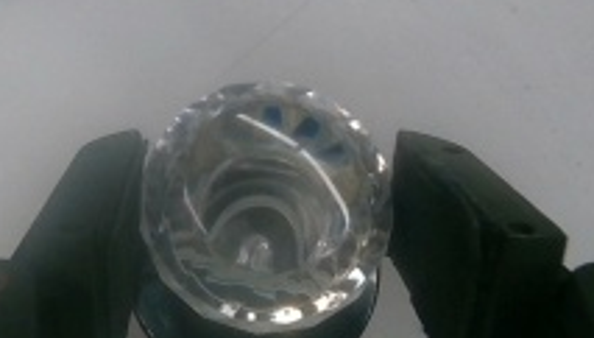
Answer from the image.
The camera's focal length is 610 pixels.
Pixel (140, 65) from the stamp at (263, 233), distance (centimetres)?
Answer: 8.6 cm
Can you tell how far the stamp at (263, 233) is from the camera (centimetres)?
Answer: 9.3 cm
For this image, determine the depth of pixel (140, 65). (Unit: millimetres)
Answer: 161 mm
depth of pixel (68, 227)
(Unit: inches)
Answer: 3.0 in
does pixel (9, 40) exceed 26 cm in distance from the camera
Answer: No
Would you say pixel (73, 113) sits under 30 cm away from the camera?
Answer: Yes
